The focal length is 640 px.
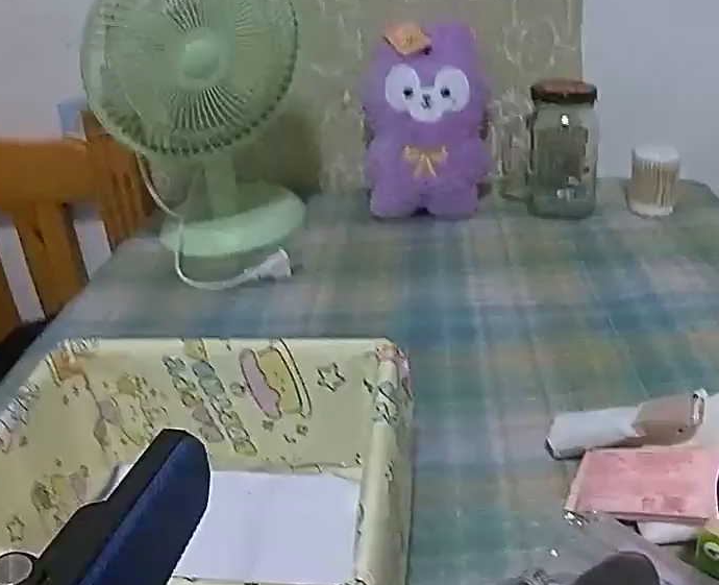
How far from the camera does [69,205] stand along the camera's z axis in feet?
2.772

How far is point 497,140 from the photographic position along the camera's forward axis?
0.761 m

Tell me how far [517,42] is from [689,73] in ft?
0.739

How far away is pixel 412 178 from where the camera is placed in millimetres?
678

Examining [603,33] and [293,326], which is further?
[603,33]

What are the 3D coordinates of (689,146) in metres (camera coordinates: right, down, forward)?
(0.421, -0.187, 0.732)

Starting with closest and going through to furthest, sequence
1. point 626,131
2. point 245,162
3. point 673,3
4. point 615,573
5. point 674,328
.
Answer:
1. point 615,573
2. point 674,328
3. point 673,3
4. point 626,131
5. point 245,162

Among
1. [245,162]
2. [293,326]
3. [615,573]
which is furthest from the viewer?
[245,162]

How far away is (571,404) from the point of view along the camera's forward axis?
0.408 m

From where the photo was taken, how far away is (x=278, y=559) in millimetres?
313

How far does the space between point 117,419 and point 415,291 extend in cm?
29.1

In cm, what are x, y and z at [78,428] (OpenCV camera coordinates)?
(-16.5, 7.9, 34.3)

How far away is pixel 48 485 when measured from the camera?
305 millimetres

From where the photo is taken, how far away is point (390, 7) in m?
0.697

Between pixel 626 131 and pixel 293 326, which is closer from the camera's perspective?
pixel 293 326

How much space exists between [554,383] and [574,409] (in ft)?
0.100

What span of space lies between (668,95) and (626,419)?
543 mm

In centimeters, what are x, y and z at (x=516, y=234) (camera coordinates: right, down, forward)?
(16.1, -6.0, 64.4)

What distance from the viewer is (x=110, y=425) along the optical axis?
36.4 centimetres

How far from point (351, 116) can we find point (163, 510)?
71.2cm

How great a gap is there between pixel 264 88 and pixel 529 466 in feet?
1.371

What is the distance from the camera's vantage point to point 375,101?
0.689m

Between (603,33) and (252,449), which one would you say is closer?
(252,449)
